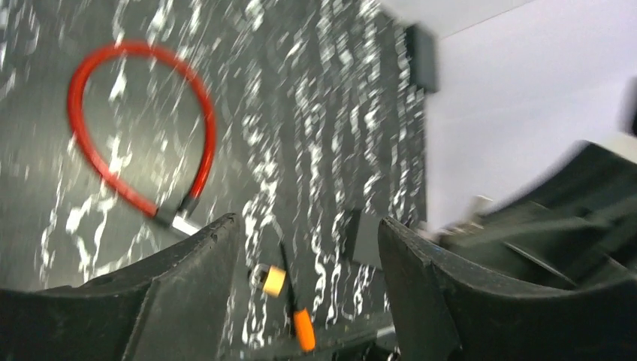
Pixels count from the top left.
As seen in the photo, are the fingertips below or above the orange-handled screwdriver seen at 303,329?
above

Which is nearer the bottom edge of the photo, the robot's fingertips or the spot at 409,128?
the robot's fingertips

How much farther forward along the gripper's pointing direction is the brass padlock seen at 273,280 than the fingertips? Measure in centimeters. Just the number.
12.3

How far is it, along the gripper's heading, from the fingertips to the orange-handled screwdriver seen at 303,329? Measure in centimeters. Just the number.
7.1

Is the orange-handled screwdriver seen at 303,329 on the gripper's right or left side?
left

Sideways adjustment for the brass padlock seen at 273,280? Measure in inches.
2.3 to the left

